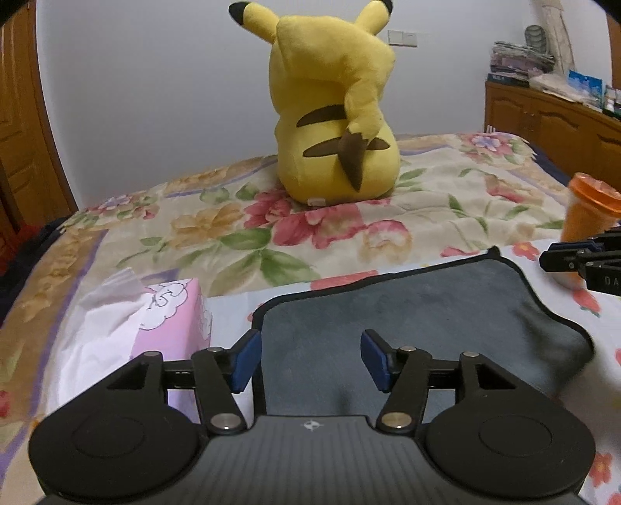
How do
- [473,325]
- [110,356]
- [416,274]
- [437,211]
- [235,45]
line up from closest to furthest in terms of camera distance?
[110,356], [473,325], [416,274], [437,211], [235,45]

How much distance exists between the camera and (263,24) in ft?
1.349

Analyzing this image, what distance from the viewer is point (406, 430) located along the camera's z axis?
0.056m

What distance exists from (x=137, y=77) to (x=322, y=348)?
1.514 meters

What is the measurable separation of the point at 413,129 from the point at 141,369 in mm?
1721

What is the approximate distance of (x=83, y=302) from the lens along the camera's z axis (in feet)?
0.585

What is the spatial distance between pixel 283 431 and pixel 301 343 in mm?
184

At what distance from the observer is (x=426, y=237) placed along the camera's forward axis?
40.4cm

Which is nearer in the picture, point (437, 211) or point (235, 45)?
point (437, 211)

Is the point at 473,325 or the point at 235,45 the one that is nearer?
the point at 473,325

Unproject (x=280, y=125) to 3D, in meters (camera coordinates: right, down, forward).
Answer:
(-0.062, -0.273, 0.499)

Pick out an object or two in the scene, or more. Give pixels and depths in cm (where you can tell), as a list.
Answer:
- dark grey towel [408,311]: 25.9 cm
- pink tissue box [163,311]: 21.1 cm
- wooden cabinet [551,124]
- yellow Pikachu plush [334,113]: 42.3 cm

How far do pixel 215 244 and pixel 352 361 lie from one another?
31.3 cm

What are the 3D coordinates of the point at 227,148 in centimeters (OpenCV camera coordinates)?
(-43.3, -61.0, 132.6)

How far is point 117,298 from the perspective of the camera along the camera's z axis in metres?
0.203

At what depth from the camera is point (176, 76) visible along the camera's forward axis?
1.041m

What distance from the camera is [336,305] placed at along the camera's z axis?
0.904 feet

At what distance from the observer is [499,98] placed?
122.2 cm
